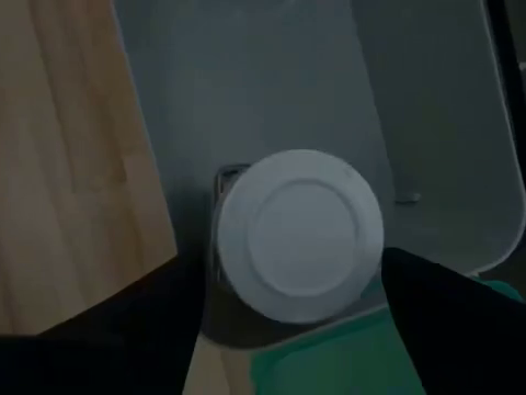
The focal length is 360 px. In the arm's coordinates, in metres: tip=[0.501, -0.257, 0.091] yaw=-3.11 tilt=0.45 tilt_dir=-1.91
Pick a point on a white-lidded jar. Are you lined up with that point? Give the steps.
White-lidded jar: pixel (299, 237)
Spot straight below the gripper: (301, 260)
Gap right in the picture ≈ -0.005 m
Gap up in the picture ≈ 0.008 m
Picture right, in the arm's axes = (cos(yaw), sin(yaw)) = (cos(-3.11), sin(-3.11)) = (-1.000, -0.032)
Picture up, in the arm's axes = (-sin(yaw), cos(yaw)) = (0.032, -1.000)
Move = gap right × picture right + gap up × picture up = -0.005 × (-1.000, -0.032) + 0.008 × (0.032, -1.000) = (0.005, -0.008) m
Target = tip + move = (0.501, -0.257) + (0.005, -0.008) = (0.506, -0.265) m
Length of the move = √(0.005² + (-0.008)²) = 0.009 m
Lined up (within 0.02 m)? 0.009 < 0.02, so yes
